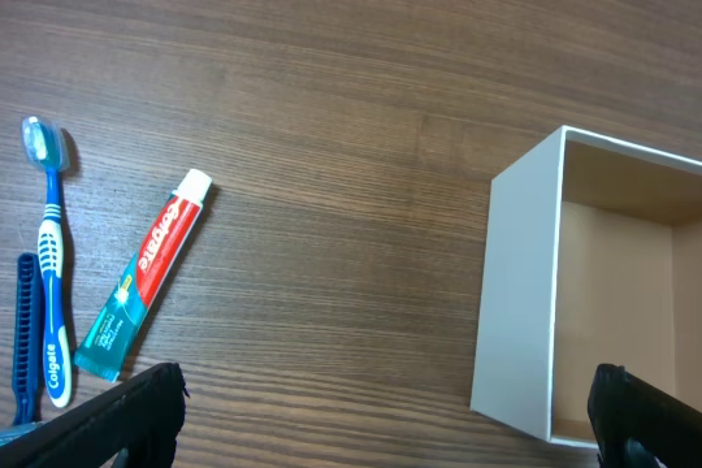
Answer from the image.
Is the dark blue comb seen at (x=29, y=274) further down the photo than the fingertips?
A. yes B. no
B
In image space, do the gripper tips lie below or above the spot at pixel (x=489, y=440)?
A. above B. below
A
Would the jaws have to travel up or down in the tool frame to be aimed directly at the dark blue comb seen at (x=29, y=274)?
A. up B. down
B
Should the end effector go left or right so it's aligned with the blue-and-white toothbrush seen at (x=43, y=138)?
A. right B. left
B
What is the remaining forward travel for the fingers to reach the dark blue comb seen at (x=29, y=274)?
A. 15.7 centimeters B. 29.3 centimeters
A
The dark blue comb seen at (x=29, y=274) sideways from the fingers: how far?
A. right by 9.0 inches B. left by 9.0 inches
B
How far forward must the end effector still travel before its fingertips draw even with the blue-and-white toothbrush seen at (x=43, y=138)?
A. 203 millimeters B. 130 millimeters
A
